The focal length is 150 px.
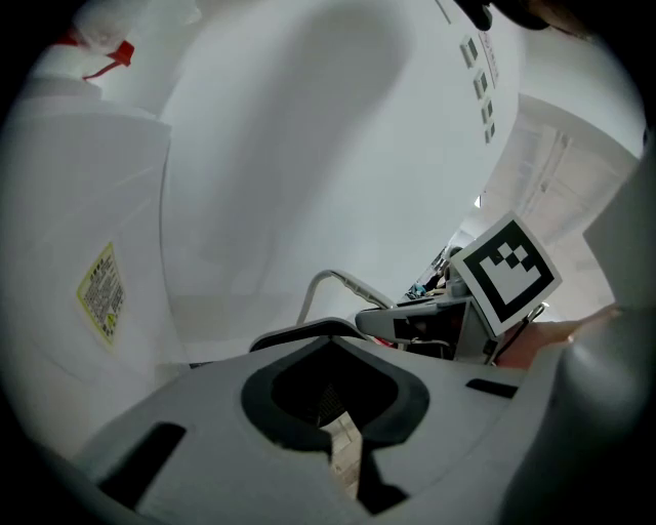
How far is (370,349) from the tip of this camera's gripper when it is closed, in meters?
0.032

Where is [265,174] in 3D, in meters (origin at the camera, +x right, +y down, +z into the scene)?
(-0.095, -0.136, 0.213)

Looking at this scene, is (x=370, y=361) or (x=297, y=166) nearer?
(x=370, y=361)

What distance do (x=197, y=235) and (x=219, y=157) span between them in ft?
0.434

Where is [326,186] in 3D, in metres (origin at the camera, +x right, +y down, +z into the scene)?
(-0.001, -0.143, 0.273)

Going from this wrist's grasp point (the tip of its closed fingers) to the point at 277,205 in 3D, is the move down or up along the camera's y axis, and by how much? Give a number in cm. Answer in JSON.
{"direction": "up", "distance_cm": 15.2}

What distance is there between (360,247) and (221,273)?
357 millimetres

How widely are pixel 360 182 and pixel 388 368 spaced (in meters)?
0.324

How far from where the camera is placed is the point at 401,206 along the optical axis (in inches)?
16.04

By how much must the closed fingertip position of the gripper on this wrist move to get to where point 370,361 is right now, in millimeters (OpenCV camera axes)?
(14, -2, -40)

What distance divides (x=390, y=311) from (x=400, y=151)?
346 mm

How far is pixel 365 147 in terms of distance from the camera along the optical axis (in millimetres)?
250

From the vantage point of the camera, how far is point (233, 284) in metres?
0.314

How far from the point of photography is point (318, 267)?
41.0 cm

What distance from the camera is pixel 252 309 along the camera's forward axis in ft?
1.296

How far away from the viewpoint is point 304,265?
1.255ft

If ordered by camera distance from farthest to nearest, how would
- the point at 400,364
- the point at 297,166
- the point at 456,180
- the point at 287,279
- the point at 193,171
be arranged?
the point at 456,180 → the point at 287,279 → the point at 297,166 → the point at 193,171 → the point at 400,364

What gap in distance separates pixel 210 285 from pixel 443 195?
30.57 inches

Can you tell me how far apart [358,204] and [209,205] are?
0.959 feet

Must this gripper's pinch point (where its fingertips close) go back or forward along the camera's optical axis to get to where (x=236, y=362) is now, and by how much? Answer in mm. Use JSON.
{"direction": "back", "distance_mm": 46}

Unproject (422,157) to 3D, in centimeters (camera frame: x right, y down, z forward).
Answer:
(25.1, -27.4, 32.0)

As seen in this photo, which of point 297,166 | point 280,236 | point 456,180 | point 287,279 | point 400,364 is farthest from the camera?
point 456,180

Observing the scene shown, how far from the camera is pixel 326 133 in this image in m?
0.208

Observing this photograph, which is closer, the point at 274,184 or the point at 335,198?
the point at 274,184

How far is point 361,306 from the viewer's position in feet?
2.525

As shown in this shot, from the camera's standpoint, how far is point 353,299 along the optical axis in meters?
0.671

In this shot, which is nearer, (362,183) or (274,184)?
(274,184)
